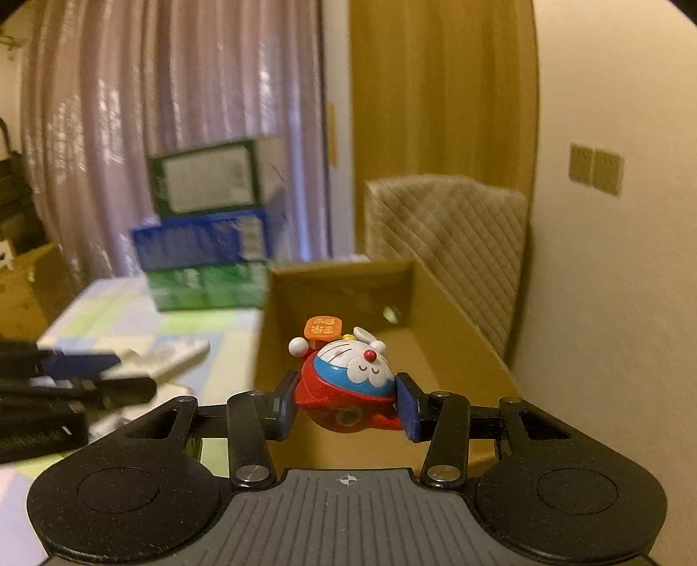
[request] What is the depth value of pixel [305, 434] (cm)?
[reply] 35.4
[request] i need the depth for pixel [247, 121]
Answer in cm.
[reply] 128.4
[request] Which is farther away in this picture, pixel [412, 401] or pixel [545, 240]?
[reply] pixel [545, 240]
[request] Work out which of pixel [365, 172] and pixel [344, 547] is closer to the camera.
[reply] pixel [344, 547]
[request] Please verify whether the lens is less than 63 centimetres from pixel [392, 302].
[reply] yes
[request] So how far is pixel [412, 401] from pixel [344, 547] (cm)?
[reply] 6.8
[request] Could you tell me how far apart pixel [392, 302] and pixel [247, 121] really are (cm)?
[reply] 125.7
